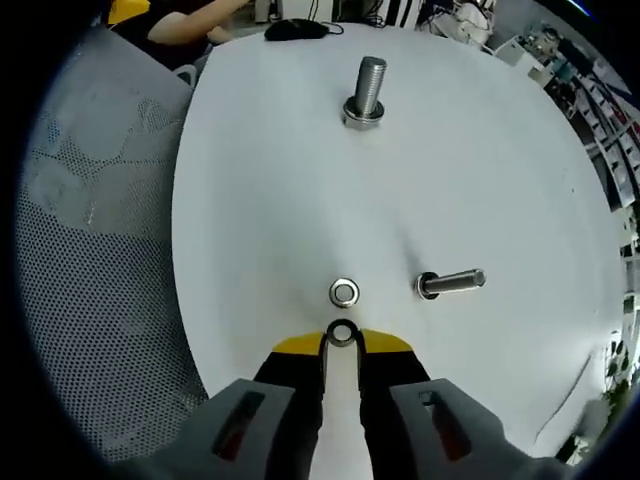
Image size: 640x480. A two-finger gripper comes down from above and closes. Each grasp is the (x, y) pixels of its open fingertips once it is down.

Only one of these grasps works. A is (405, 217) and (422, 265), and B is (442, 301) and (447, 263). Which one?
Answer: B

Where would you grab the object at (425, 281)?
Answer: [[429, 303], [463, 266]]

